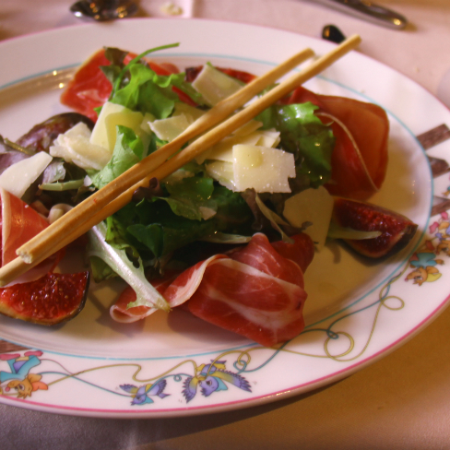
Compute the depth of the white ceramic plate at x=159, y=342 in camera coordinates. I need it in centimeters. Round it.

The depth is 21 cm.

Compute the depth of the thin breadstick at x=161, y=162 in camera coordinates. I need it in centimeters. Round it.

The depth is 23 cm.

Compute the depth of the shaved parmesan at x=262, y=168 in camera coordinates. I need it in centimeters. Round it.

The depth is 23 cm.

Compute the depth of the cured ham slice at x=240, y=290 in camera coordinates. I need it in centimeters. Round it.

The depth is 21 cm.

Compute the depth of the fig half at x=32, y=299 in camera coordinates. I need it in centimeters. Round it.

The depth is 21 cm.

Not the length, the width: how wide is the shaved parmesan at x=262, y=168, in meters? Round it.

0.03 m wide.

